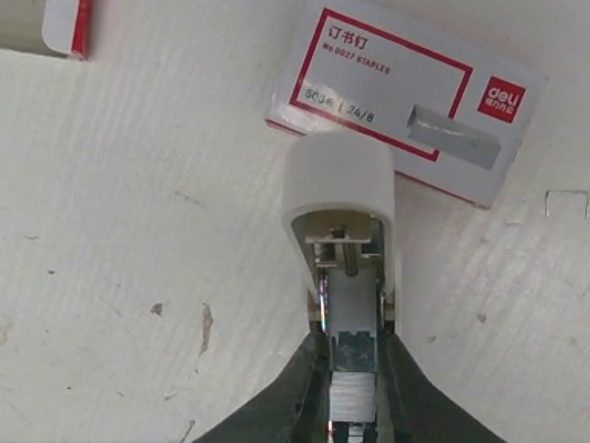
Between pixel column 377, row 260 and pixel column 37, row 174, which is at greater depth? pixel column 37, row 174
How far does the camera sit from pixel column 16, row 343? Roughly is fine. 20 cm
Pixel column 16, row 343 to pixel column 450, row 369, how far? Roughly is fine. 14 cm
Please report the distance between the lens and pixel column 492, row 294. Roughly is fine. 18 cm
